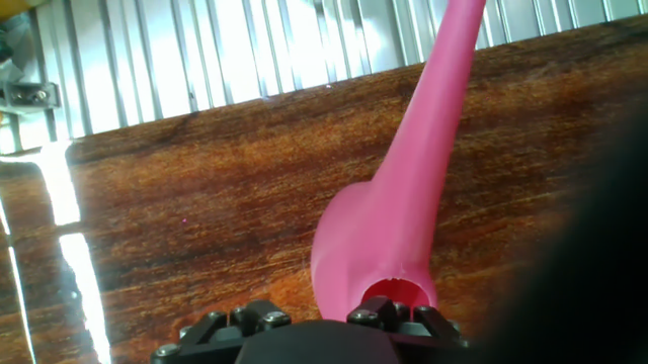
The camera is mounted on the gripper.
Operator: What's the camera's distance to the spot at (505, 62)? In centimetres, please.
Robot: Around 51.8 centimeters.
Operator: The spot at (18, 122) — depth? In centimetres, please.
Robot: Around 51.1 centimeters.
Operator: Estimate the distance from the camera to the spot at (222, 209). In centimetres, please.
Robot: Around 50.7 centimeters.
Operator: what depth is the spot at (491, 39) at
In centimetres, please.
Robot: Around 52.0 centimeters.
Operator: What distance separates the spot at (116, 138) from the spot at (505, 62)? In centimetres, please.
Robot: Around 44.4 centimeters.
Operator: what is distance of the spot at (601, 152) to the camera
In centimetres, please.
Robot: Around 51.3 centimeters.
